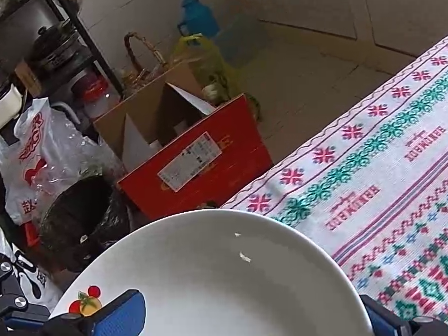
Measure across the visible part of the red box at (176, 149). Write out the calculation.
Actual size ~ 29.9 cm
Edges: (121, 186), (247, 103)
Apparent size = sqrt((247 - 121)**2 + (186 - 103)**2) = 151 px
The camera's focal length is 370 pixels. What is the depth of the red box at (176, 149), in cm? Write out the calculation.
Depth = focal length * actual size / apparent size = 370 * 29.9 / 151 = 73.3 cm
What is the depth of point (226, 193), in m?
0.84
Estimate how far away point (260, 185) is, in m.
0.25
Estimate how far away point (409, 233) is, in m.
0.19
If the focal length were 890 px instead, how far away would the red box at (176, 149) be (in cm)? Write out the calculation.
Depth = focal length * actual size / apparent size = 890 * 29.9 / 151 = 176.2 cm
